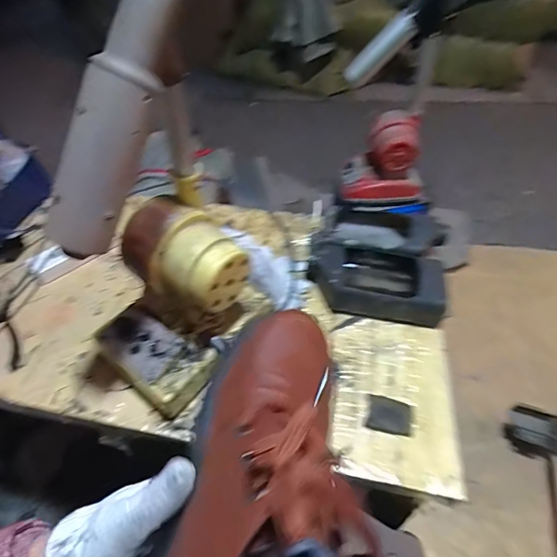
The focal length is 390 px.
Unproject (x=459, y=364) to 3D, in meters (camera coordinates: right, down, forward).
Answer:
(0.604, 0.283, 1.335)

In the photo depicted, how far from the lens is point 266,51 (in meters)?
2.018

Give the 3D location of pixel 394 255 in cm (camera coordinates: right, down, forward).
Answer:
(20.0, -4.1, 68.2)

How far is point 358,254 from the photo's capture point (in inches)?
27.70

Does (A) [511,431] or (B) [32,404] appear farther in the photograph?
(A) [511,431]

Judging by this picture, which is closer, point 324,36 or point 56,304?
point 56,304

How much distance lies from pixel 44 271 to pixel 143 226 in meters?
0.333

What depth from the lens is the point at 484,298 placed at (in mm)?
1369

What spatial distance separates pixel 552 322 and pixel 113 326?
4.461 ft

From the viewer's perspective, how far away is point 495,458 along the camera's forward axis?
3.213ft

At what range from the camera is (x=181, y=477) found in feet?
0.811

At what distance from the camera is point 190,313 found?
1.851 ft

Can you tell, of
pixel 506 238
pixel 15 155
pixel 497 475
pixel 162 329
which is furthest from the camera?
pixel 506 238

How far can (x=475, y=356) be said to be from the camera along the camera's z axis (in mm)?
1329

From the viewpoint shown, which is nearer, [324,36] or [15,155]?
[15,155]

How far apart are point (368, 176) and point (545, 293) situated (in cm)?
75.2

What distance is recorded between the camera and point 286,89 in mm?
2252

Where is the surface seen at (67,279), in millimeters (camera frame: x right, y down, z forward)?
(-390, 0, 702)

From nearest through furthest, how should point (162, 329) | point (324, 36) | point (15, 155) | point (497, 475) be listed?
1. point (162, 329)
2. point (15, 155)
3. point (497, 475)
4. point (324, 36)

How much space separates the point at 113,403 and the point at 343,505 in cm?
46.0

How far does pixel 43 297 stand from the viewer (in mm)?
664

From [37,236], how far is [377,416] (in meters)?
0.705

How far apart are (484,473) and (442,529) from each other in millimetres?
167
